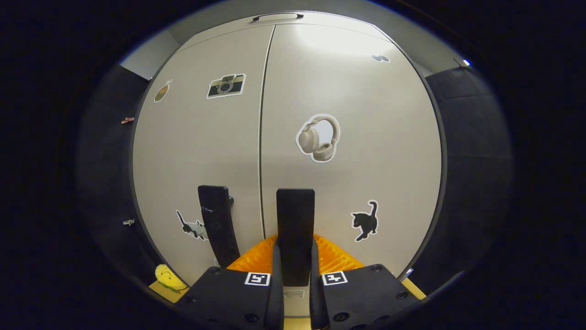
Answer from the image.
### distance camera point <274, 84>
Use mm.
About 130 millimeters.

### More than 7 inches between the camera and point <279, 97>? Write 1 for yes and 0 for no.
0

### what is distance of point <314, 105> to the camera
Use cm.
13.7 centimeters or so.

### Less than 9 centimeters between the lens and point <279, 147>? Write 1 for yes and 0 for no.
0

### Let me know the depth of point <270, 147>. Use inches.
It's about 5.5 inches away.

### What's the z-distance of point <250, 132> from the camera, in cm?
About 13.5 centimeters.

